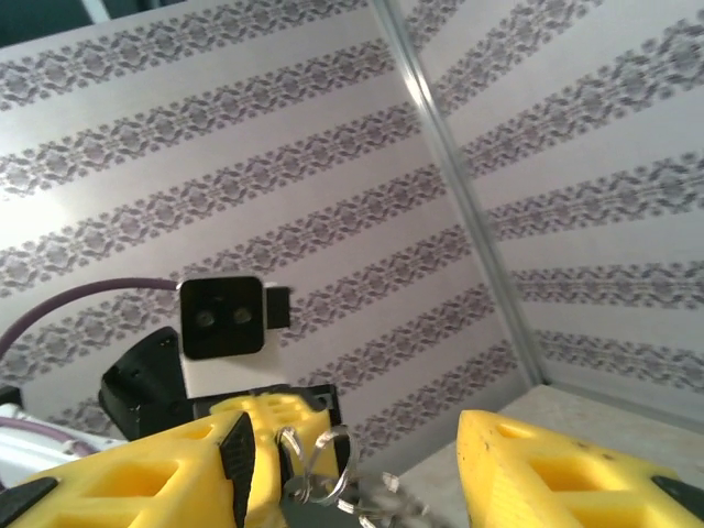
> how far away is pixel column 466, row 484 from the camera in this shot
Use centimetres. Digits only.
8.8
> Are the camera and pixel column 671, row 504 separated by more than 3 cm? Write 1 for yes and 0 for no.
1
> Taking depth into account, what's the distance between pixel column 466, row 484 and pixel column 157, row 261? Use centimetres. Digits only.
74.1
